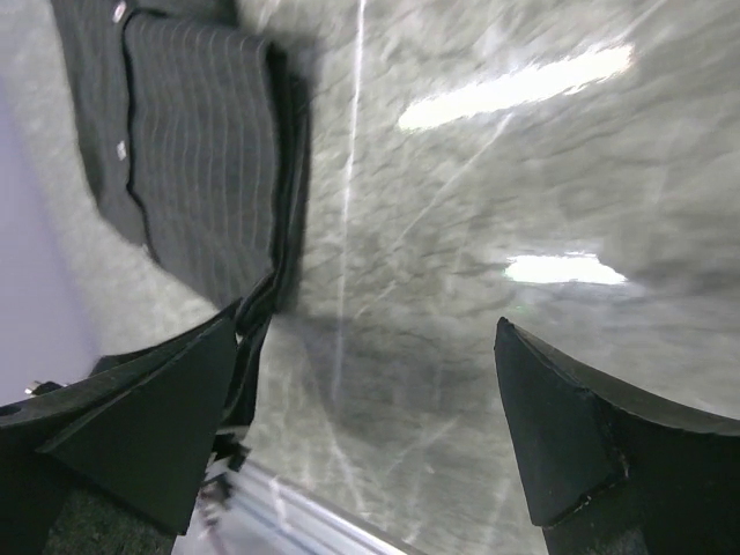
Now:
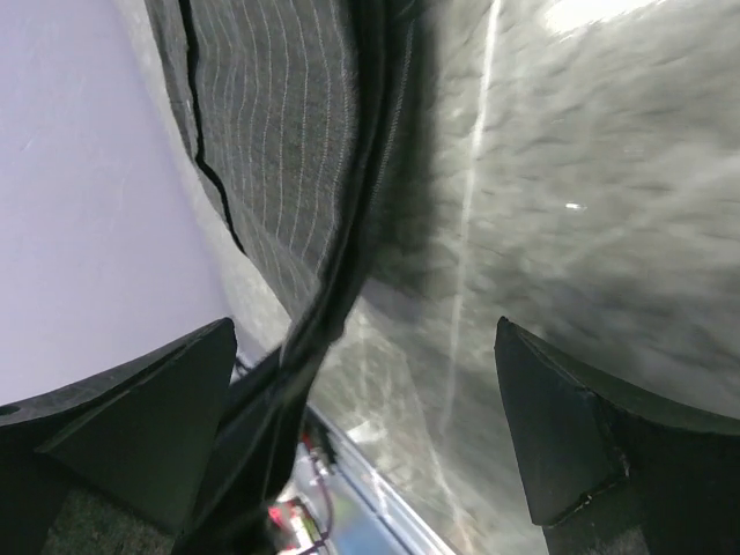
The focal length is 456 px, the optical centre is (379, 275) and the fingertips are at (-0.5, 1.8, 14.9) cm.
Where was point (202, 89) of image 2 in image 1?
[140, 136]
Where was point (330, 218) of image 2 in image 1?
[268, 218]
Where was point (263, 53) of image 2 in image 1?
[204, 118]
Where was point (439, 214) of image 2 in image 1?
[327, 221]
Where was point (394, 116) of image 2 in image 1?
[299, 162]
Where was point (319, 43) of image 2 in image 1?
[253, 115]
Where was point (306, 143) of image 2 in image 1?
[244, 174]
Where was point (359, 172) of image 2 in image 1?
[284, 193]
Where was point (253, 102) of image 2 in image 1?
[196, 148]
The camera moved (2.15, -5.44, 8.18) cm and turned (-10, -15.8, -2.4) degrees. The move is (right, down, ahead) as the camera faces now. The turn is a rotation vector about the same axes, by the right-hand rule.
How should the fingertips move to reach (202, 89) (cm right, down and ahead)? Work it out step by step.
In image 1: (140, 136)
Lens distortion: small
Without the rotation = (140, 136) rotated by (10, 15.8, 2.4) degrees = (280, 54)
Shift in x = 280 - 202 = 78 px
Pixels from centre = 280 - 379 = -99 px
Depth = (focal length * move right - pixels from centre * move ahead) / shift = (456 * 2.15 - (-99) * 8.18) / 78 = (980.4 - (-809.82)) / 78 = 1790.22 / 78 = 23.0 cm
Right of the camera = (x - centre x) * depth / focal length = (202 - 379) * 23.0 / 456 = -8.9 cm
Down from the camera = (y - centre y) * depth / focal length = (89 - 275) * 23.0 / 456 = -9.4 cm
Offset = (right, down, depth) - fingertips = (-8.9, -9.4, 23.0) - (-0.5, 1.8, 14.9) = (-8.4, -11.2, 8.1) cm
Between the fingers? no
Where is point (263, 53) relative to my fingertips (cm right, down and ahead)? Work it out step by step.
In image 1: (204, 118)
Lens distortion: small
Without the rotation = (204, 118) rotated by (10, 15.8, 2.4) degrees = (338, 31)
Shift in x = 338 - 263 = 75 px
Pixels from centre = 338 - 379 = -41 px
Depth = (focal length * move right - pixels from centre * move ahead) / shift = (456 * 2.15 - (-41) * 8.18) / 75 = (980.4 - (-335.38)) / 75 = 1315.78 / 75 = 17.5 cm
Right of the camera = (x - centre x) * depth / focal length = (263 - 379) * 17.5 / 456 = -4.5 cm
Down from the camera = (y - centre y) * depth / focal length = (53 - 275) * 17.5 / 456 = -8.5 cm
Offset = (right, down, depth) - fingertips = (-4.5, -8.5, 17.5) - (-0.5, 1.8, 14.9) = (-4.0, -10.3, 2.6) cm
Between the fingers? no
